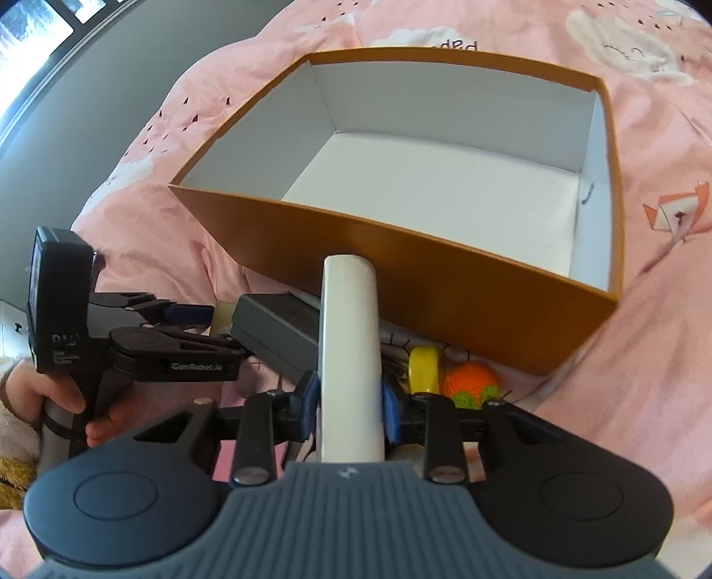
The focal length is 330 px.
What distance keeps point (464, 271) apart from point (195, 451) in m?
0.13

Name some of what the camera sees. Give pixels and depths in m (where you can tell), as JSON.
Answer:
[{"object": "yellow ring", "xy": [424, 368]}, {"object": "orange knitted ball", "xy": [471, 383], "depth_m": 0.210}, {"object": "flat white box", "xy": [350, 356], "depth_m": 0.129}]

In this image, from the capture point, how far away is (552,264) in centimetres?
24.2

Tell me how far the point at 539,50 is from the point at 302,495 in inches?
18.09

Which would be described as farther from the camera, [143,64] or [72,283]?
[143,64]

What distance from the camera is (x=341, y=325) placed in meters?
0.14

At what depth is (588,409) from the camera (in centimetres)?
17.0

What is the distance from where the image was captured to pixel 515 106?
0.805 feet

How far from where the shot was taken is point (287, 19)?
0.58 m

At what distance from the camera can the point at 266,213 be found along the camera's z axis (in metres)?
0.19

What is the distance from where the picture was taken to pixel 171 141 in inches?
15.72

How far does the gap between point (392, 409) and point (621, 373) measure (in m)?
0.17

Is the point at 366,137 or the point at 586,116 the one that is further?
the point at 366,137

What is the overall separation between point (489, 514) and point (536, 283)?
10.9 cm

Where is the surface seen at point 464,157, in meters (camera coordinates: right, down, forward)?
(0.118, -0.150, 0.312)

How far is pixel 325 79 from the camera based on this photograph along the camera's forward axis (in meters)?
0.31

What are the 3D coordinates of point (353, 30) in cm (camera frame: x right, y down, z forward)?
(0.3, -44.2, 41.2)
